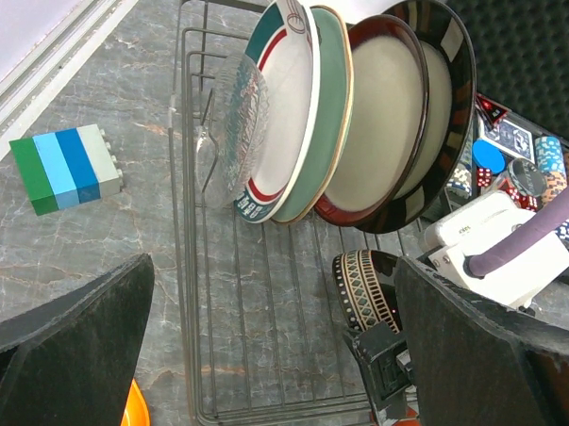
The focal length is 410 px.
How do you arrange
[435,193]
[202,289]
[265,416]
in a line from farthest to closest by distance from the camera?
[202,289]
[265,416]
[435,193]

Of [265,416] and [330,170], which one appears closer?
[330,170]

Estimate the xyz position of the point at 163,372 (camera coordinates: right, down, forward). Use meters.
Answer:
(-0.105, 0.138, 0.349)

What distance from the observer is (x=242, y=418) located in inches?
13.97

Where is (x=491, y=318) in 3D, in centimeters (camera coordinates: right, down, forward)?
(4.6, 2.4, 9.1)

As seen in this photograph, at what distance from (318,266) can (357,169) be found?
0.376ft

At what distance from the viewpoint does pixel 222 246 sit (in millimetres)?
418

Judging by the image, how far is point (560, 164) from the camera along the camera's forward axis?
0.560m

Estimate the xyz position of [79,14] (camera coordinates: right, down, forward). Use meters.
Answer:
(-0.250, -0.242, 0.495)

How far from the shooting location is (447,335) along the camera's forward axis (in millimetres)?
103

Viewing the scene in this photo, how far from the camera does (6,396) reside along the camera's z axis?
6.7cm

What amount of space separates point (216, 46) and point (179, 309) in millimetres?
349

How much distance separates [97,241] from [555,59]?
0.624m

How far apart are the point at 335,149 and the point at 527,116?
459 mm

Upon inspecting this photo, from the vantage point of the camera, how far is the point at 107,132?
430mm

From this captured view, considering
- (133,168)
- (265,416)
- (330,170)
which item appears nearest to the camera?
(330,170)

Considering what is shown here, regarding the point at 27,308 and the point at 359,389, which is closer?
the point at 27,308

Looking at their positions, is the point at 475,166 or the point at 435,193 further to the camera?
the point at 475,166

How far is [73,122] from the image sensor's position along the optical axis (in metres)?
0.424

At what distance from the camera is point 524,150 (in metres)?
0.561

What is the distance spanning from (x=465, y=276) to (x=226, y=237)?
0.290 m

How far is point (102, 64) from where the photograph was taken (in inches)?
18.35

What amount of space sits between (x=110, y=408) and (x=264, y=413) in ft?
0.935
